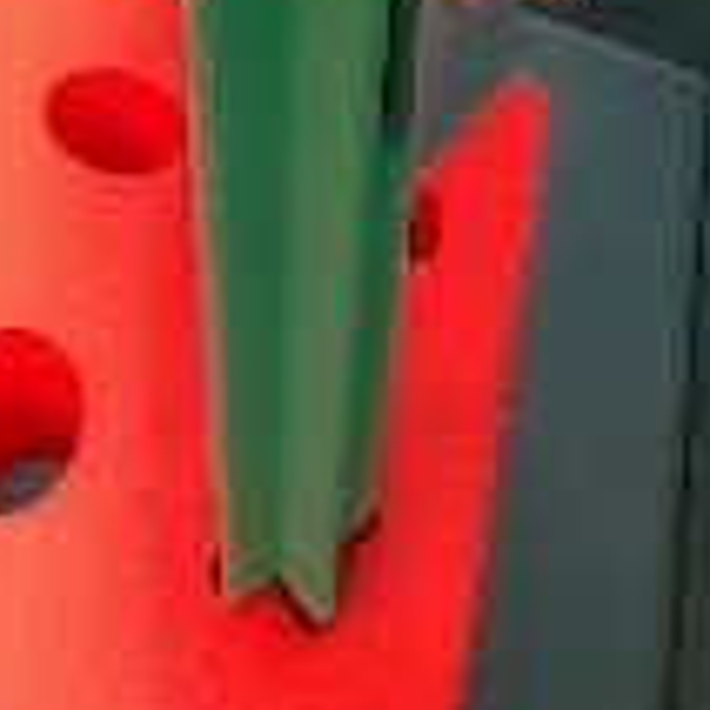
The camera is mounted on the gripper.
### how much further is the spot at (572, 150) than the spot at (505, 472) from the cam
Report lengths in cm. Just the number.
4.8

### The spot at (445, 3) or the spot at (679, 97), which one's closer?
spot at (445, 3)

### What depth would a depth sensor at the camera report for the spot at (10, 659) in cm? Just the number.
21.3

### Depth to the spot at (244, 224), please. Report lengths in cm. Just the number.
14.7

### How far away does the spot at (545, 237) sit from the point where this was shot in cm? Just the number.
33.3

